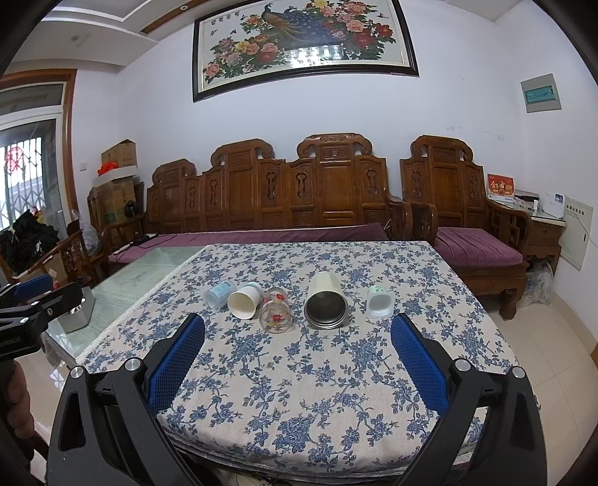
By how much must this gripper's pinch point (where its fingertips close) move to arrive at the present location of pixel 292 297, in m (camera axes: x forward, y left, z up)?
(0.458, 0.015, -0.080)

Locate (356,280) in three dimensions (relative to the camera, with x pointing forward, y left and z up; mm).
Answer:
(636, -167, -79)

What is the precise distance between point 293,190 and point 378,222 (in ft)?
2.064

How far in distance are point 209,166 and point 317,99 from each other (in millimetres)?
1005

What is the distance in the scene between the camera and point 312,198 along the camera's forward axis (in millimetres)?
1556

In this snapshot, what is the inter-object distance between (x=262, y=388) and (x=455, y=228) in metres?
1.476

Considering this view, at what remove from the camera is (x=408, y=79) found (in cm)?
117.7

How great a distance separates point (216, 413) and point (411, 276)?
605 mm

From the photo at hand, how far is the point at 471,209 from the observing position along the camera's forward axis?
1.284m

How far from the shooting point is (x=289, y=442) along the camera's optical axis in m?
0.234

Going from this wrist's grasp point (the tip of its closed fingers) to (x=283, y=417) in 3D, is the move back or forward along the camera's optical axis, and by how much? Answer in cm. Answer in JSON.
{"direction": "forward", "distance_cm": 14.5}

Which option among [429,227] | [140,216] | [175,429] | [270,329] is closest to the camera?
[175,429]

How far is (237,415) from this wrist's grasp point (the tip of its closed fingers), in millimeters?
274

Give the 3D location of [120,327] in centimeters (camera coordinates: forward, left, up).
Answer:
(46.2, 48.1, -20.4)

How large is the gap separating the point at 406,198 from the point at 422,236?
0.532 metres

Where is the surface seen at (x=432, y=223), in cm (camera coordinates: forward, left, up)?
(90.0, -60.5, 12.8)

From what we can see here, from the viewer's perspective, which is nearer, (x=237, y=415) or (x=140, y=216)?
(x=237, y=415)

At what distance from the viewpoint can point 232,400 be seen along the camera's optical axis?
304 mm

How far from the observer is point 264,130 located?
1532mm

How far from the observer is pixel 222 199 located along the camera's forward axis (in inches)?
66.64

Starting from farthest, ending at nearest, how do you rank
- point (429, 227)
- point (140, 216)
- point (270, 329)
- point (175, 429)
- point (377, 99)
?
1. point (140, 216)
2. point (377, 99)
3. point (429, 227)
4. point (270, 329)
5. point (175, 429)

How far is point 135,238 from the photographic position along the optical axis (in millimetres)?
1689

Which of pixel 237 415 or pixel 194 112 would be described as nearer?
pixel 237 415

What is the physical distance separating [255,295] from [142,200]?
2.137 metres

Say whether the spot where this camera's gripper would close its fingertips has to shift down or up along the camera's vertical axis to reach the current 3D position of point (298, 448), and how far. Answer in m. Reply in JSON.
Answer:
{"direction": "down", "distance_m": 0.224}

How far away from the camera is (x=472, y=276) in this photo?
2.859 feet

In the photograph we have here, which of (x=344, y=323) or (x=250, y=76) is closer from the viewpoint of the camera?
(x=344, y=323)
